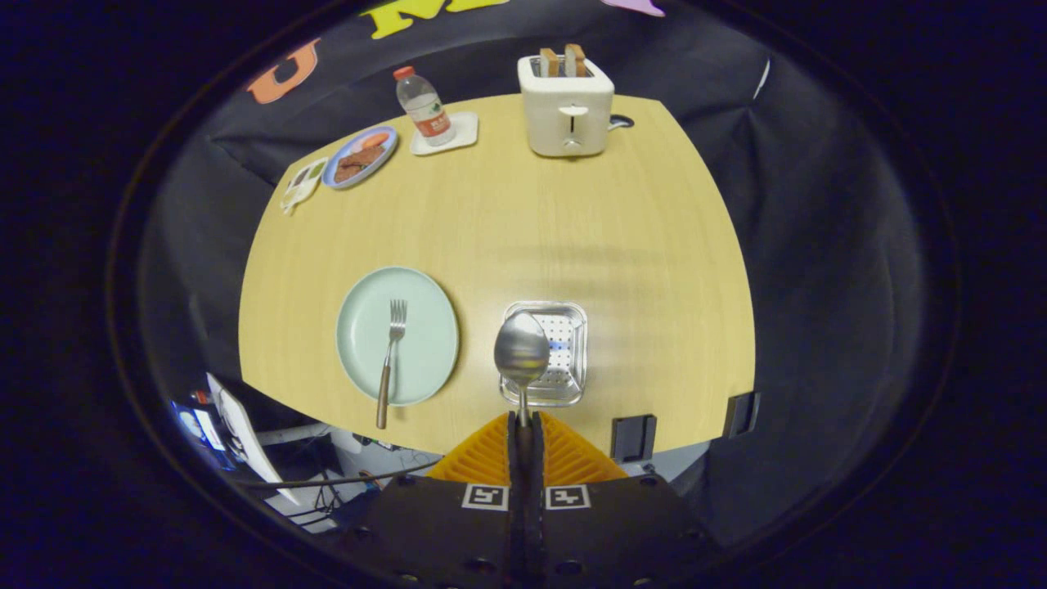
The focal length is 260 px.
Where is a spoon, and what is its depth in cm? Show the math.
Position in the image: (522, 353)
Opposite edges: (498, 369), (545, 369)
Size in pixels = 545 - 498 = 47 px
Actual size: about 3.0 cm
Depth = focal length * actual size / size in pixels = 260 * 3.0 / 47 = 16.6 cm
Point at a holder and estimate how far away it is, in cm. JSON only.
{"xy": [564, 347], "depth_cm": 30.8}
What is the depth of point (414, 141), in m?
0.40
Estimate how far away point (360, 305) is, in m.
0.33
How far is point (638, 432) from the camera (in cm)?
26.4
